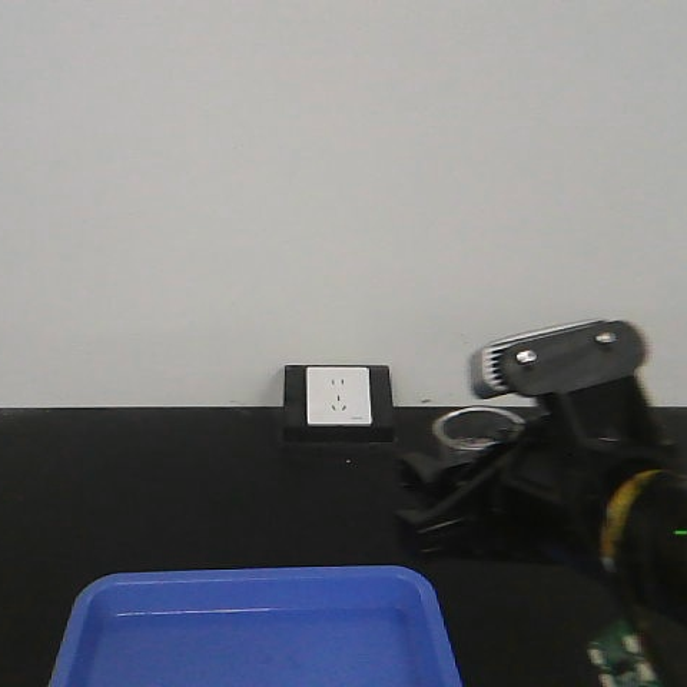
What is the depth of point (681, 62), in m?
0.82
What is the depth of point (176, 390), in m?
1.00
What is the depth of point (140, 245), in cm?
90.5
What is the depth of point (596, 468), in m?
0.31
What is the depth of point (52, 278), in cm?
92.8
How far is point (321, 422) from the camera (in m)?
0.92
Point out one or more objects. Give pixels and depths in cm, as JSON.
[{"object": "black socket mounting box", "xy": [296, 427], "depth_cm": 92.2}]
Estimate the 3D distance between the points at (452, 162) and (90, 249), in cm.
47.2
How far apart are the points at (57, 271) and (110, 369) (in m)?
0.15
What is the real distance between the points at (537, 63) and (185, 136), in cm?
42.5
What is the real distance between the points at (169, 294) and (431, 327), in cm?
35.5
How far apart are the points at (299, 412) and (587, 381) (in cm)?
63.3
